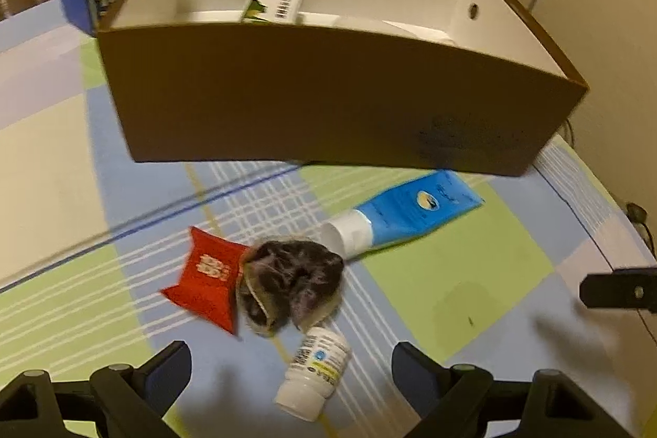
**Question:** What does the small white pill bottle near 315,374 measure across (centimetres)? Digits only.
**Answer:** 2.7

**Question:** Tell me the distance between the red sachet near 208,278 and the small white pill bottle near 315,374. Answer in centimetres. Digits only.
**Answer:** 7.9

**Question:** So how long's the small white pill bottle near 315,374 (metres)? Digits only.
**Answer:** 0.049

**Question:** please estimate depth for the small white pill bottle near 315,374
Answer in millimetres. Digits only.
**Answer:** 193

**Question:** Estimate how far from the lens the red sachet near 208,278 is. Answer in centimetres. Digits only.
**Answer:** 21.6

